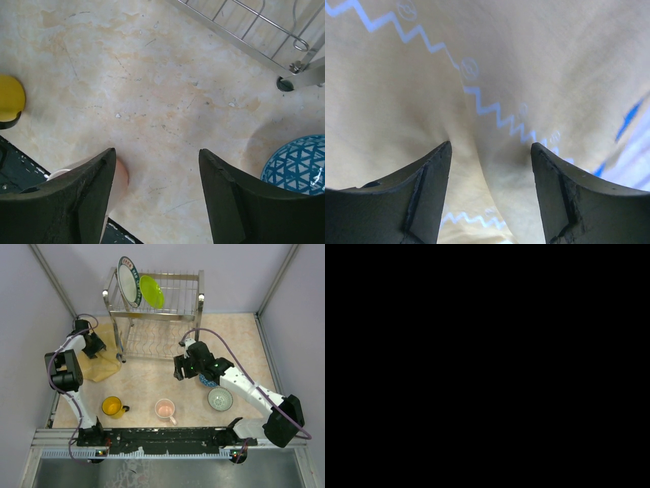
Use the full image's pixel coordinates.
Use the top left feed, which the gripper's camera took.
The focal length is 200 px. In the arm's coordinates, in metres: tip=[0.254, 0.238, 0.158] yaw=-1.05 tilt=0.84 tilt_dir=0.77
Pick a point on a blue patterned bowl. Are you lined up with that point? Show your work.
Blue patterned bowl: pixel (297, 162)
Spot straight below the gripper: (184, 131)
Offset right in the image: about 0.144 m
Offset up in the image: about -0.033 m
Image right, in the arm's axes = (cos(yaw), sin(yaw)) = (cos(-1.05), sin(-1.05)) = (0.498, -0.867)
Image up, in the arm's axes = (-sin(yaw), cos(yaw)) = (0.867, 0.498)
Move = offset right * image right + offset up * image up = 0.144 * (0.498, -0.867) + (-0.033) * (0.867, 0.498) = (0.043, -0.141) m
Target = tip + move = (0.254, 0.238) + (0.043, -0.141) = (0.297, 0.097) m
Distance to move = sqrt(0.043^2 + (-0.141)^2) = 0.147 m
Lined up (within 0.02 m)? 0.147 >= 0.02, so no
